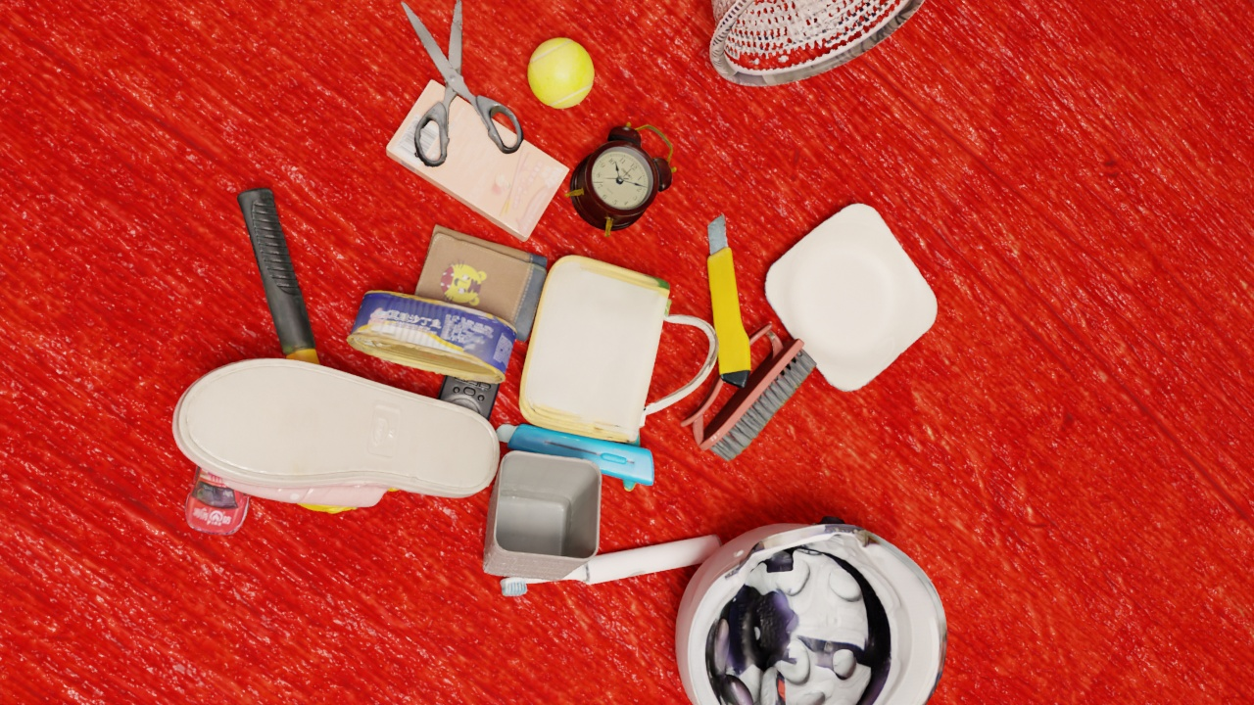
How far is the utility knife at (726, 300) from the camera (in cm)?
90.9
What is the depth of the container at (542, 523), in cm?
81.0
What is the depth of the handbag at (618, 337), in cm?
86.3
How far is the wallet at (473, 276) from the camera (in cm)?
85.8
